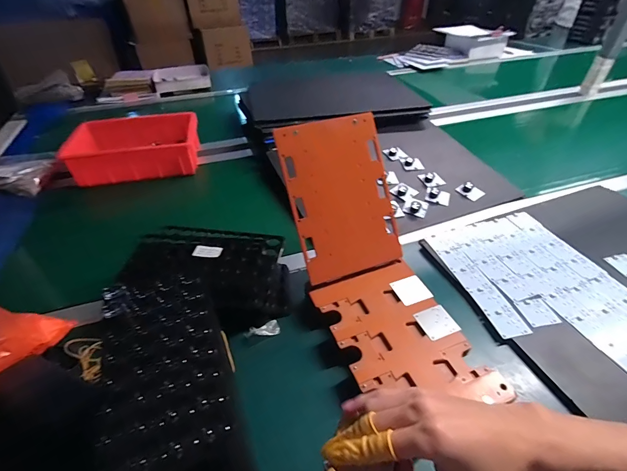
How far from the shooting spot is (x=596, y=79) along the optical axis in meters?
1.134

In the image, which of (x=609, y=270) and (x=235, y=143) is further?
(x=235, y=143)

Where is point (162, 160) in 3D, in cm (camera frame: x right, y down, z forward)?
(-35.2, -17.5, 75.8)

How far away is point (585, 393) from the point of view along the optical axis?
40.1cm

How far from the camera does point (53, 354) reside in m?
0.430

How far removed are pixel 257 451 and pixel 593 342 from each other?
0.463 m

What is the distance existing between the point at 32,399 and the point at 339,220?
0.421m

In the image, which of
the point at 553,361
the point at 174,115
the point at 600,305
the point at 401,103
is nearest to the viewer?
the point at 553,361

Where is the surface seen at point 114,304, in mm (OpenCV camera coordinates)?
(-198, 68, 319)

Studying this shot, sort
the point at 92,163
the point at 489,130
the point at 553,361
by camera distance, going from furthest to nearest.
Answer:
the point at 489,130
the point at 92,163
the point at 553,361

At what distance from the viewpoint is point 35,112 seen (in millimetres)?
1078

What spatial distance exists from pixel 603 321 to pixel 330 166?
44.8 centimetres

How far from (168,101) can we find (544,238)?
3.921 ft

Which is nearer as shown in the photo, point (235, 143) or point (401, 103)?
point (235, 143)

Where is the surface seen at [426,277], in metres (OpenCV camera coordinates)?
(0.200, 0.076, 0.587)

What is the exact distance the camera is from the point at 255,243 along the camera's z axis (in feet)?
1.633

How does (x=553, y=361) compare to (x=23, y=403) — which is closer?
(x=23, y=403)

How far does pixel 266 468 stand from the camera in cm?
36.7

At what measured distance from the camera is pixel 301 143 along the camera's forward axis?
47.6 cm

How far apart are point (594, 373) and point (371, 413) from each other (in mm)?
339

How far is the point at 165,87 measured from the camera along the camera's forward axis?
121.2 centimetres

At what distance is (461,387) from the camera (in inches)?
15.32

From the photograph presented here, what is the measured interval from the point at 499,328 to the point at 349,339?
0.219m
